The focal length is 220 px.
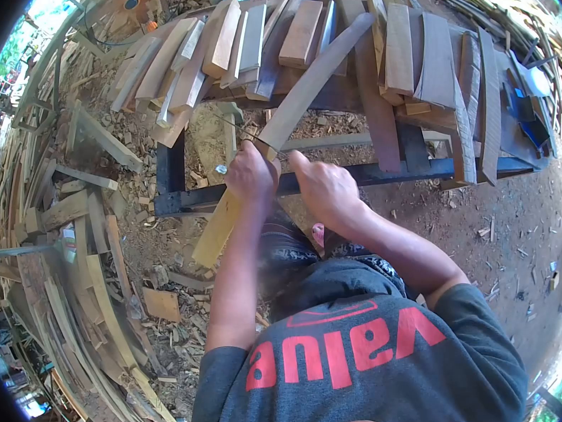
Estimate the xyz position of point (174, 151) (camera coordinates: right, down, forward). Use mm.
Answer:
(-257, -142, 471)

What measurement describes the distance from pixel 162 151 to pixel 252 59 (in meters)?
0.279

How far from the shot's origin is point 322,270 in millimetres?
443

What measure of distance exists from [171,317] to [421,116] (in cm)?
153.9

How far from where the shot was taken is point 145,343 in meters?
1.188

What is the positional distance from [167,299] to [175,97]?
121.9 centimetres

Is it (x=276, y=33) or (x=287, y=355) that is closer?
(x=287, y=355)

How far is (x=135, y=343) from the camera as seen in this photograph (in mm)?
1204

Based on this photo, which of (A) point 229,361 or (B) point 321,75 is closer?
(A) point 229,361

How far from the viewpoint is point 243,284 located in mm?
316

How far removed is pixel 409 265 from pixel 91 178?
6.275 ft

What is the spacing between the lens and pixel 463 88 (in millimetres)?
319

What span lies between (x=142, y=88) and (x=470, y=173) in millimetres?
688

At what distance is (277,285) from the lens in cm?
52.5

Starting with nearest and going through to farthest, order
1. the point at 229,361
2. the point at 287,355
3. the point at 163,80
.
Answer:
the point at 287,355 → the point at 229,361 → the point at 163,80

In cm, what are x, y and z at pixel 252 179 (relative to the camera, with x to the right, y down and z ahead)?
(-4.5, -5.0, 34.0)

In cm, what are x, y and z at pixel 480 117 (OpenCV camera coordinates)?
(46.7, -22.6, 32.1)

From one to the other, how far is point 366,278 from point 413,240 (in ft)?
0.460

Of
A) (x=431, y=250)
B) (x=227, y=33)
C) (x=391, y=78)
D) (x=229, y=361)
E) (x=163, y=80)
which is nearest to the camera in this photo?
(x=229, y=361)

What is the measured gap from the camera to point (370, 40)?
1.079ft

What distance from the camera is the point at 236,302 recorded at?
0.986 feet

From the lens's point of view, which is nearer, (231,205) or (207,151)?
(231,205)

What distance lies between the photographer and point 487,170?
31.8 centimetres
